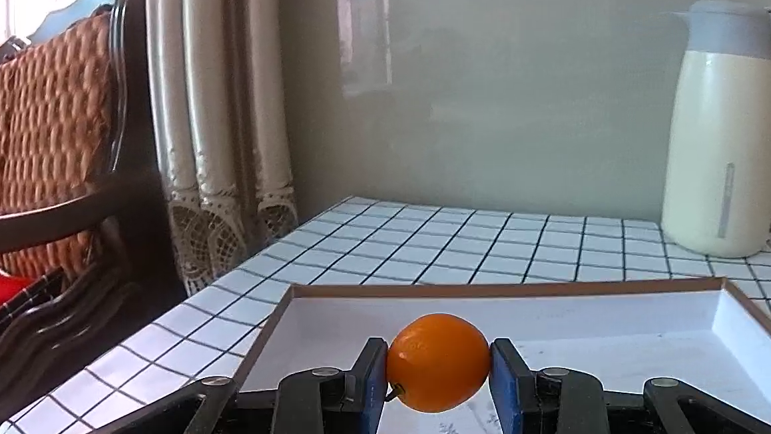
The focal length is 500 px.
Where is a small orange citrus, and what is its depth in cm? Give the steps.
Position in the image: (439, 362)
Opposite edges: (394, 388), (482, 335)
Size in the image = √((482 − 394)² + (388 − 335)²) = 103 px
Actual size ≈ 3.1 cm
Distance = focal length × actual size / size in the image = 500 × 3.1 / 103 = 15.0 cm
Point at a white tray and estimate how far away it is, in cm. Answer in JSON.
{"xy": [734, 351], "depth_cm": 31.4}
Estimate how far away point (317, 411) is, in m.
0.086
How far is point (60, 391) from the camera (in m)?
0.278
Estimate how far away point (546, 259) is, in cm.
50.3
